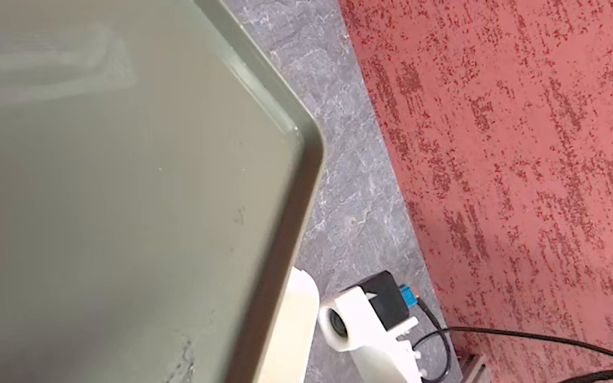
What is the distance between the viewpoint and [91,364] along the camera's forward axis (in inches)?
4.37

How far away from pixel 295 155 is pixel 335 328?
0.540ft

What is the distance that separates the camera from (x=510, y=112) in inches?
27.53

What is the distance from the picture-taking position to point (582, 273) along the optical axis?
69.9 cm

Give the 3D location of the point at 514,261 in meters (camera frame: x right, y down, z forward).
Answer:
(0.271, 0.092, 0.736)

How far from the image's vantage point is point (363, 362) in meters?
0.319

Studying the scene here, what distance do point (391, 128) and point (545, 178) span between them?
20.5cm

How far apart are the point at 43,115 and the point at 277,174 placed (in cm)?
8.6

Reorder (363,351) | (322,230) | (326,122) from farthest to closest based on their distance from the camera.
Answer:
(326,122) > (322,230) > (363,351)

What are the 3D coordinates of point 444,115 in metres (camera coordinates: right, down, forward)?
(0.178, -0.091, 0.739)

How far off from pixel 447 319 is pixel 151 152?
736mm

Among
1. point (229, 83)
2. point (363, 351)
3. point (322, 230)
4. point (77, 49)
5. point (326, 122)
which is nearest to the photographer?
point (77, 49)

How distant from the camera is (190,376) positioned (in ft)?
0.436

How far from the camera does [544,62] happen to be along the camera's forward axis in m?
0.669

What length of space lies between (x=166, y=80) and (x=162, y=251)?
5.0cm

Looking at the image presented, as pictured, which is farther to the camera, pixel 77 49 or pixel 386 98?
pixel 386 98

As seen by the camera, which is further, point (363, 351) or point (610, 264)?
point (610, 264)

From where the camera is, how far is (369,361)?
0.316 meters

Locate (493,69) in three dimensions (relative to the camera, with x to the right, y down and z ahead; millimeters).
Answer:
(224, -139, 698)

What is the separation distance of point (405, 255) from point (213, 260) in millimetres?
572

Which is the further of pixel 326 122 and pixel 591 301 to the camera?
pixel 591 301

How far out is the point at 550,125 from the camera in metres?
0.679

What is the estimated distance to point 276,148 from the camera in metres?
0.186
